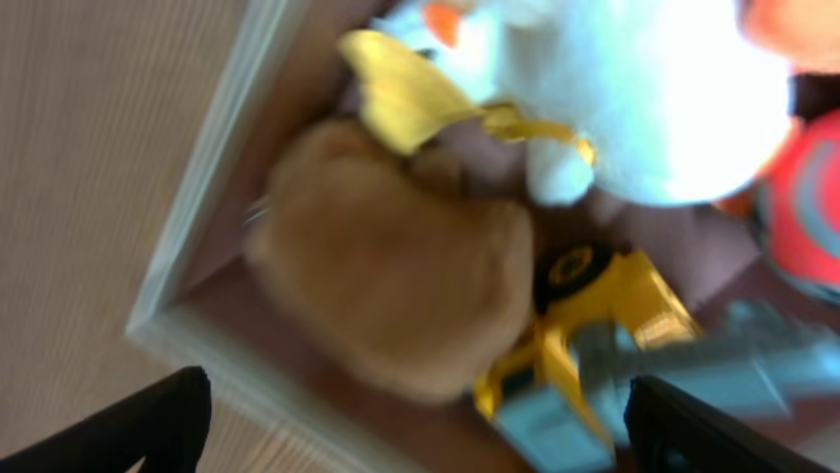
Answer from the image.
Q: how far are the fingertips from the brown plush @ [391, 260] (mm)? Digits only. 46
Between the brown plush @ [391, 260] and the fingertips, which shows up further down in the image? the fingertips
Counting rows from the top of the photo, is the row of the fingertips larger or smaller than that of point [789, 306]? larger
